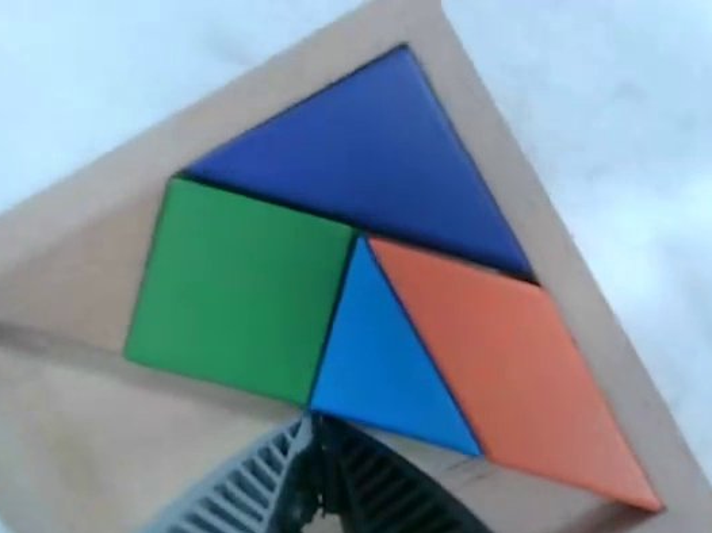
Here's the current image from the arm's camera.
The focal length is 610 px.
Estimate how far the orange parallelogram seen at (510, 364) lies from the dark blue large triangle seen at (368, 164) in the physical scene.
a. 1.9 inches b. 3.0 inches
a
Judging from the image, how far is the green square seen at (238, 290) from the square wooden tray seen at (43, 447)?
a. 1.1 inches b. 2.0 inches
b
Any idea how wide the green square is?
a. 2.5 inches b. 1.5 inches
b
